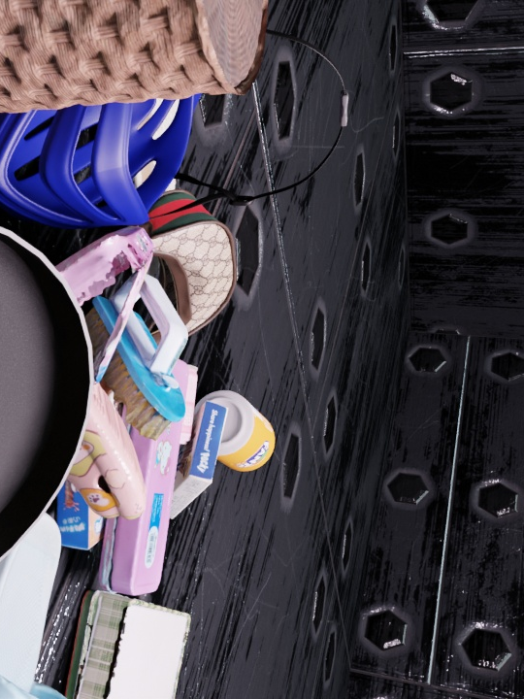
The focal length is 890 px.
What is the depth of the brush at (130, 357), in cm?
72.7
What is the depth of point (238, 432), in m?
1.065
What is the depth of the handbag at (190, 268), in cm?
81.7
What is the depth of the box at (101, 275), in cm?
61.9
